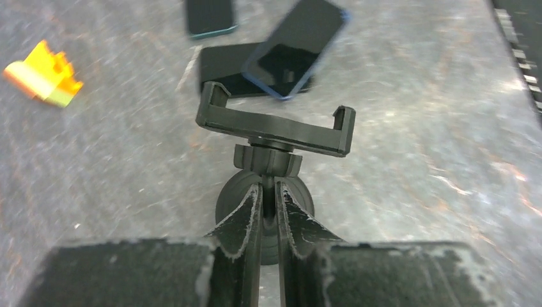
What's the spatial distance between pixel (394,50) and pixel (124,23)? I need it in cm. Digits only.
37.3

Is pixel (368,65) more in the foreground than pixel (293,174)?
No

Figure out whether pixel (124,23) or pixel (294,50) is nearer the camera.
pixel (294,50)

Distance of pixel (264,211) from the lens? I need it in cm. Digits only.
14.2

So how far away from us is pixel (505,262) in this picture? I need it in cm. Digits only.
29.5

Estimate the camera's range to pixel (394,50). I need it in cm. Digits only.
34.4

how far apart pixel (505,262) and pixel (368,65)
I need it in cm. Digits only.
26.7

